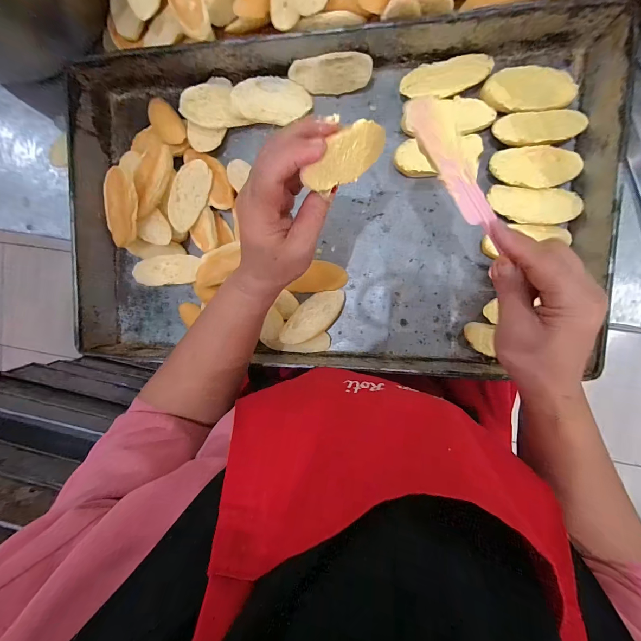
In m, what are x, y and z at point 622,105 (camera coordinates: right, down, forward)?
(0.288, -0.205, 0.294)

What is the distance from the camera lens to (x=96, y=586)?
0.14 meters

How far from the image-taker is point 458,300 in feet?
1.27

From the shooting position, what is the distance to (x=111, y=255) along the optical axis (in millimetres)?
439

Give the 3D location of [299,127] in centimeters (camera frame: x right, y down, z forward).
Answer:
(-1.4, -12.6, 20.2)

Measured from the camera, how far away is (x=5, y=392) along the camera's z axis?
56.2 centimetres

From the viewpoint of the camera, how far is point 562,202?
1.126ft

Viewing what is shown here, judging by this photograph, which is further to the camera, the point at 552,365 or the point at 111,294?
the point at 111,294

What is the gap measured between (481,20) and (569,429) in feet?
1.27

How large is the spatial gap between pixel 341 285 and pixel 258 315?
15.4 centimetres

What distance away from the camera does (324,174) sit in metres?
0.22

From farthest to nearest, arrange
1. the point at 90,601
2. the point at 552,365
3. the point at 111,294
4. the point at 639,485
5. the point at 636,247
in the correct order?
the point at 639,485, the point at 111,294, the point at 636,247, the point at 552,365, the point at 90,601

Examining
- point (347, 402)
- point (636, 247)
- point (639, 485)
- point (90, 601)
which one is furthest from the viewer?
point (639, 485)

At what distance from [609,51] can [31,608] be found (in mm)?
590

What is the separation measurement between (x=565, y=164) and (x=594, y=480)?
1.046 ft

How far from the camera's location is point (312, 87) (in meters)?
0.38

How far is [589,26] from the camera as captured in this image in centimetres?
31.0

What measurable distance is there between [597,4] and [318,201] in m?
0.34

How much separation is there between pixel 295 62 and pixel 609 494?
0.53m

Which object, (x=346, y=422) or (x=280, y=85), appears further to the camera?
(x=280, y=85)

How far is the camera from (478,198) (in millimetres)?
225

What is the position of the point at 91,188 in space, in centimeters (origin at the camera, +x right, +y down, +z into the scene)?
(-30.1, -17.3, 40.6)

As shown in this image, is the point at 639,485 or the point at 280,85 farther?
the point at 639,485
